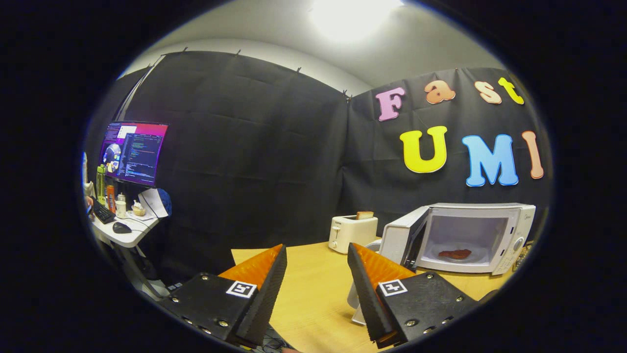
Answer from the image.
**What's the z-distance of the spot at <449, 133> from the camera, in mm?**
622 mm.

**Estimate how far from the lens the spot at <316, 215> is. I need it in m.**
1.019 m.

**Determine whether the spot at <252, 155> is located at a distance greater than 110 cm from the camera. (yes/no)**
No.

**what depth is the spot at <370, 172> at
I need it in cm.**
100.9 cm.

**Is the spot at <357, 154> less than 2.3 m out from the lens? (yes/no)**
Yes.

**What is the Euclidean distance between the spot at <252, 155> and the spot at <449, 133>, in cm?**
112.7 cm.

